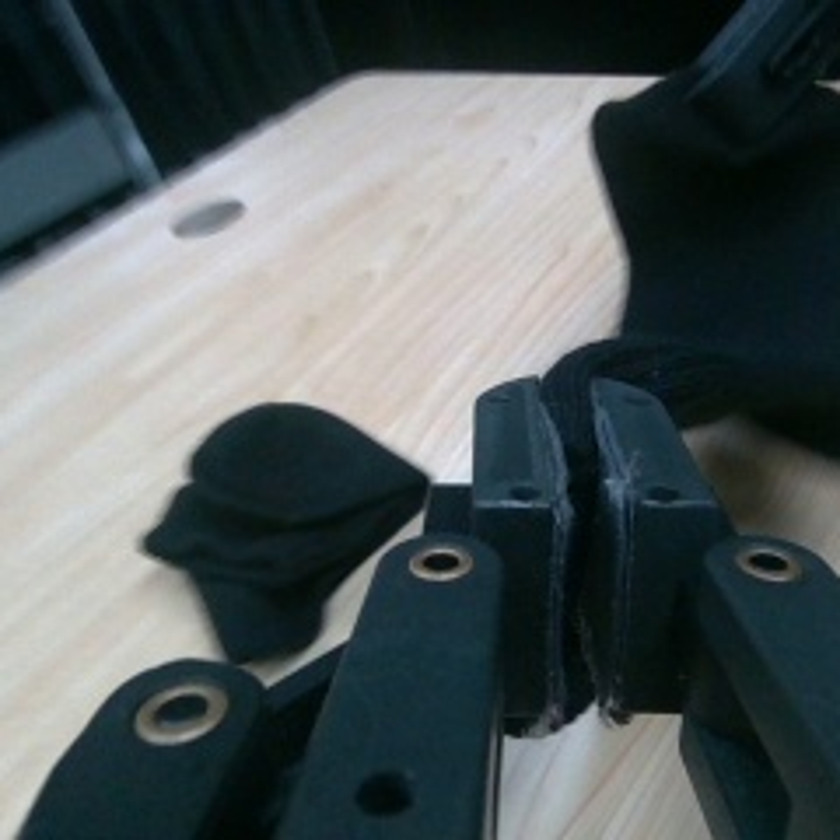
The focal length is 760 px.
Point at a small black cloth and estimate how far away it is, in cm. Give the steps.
Location: (302, 495)
Endpoints: (207, 603), (348, 429)
Size in the image = sqrt((348 - 207)^2 + (603 - 429)^2) = 224 px
Real size: about 7.2 cm
Distance from the camera = focal length * real size / size in the image = 760 * 7.2 / 224 = 24.4 cm
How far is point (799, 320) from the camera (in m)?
0.188
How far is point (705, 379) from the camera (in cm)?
16.9
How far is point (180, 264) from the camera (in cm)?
46.1
